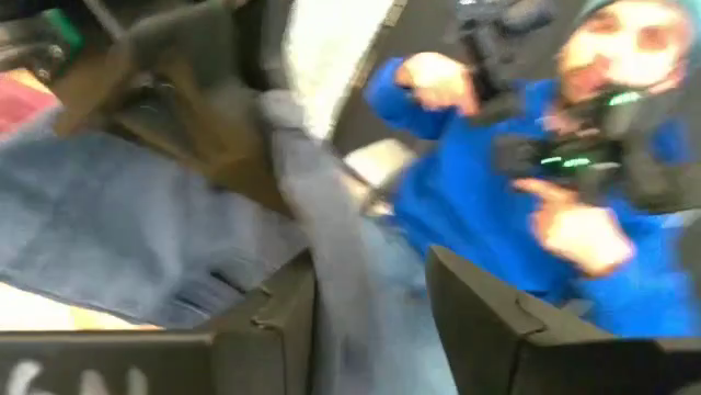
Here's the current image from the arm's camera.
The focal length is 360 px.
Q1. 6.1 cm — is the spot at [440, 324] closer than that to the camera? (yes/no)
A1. no

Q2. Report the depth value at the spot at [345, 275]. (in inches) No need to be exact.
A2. 4

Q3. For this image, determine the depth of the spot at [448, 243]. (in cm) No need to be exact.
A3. 72

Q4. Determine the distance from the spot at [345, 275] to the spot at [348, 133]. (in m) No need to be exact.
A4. 2.18

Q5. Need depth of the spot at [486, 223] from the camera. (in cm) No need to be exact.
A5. 70

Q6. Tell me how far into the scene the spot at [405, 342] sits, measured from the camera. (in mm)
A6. 609

